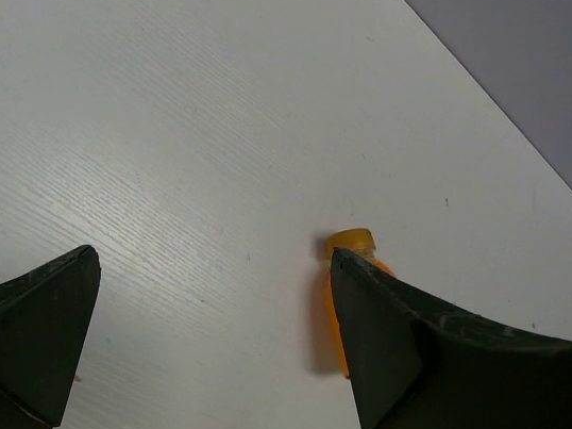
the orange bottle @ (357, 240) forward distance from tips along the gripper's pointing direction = 119 mm
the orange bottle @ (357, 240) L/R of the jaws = Right
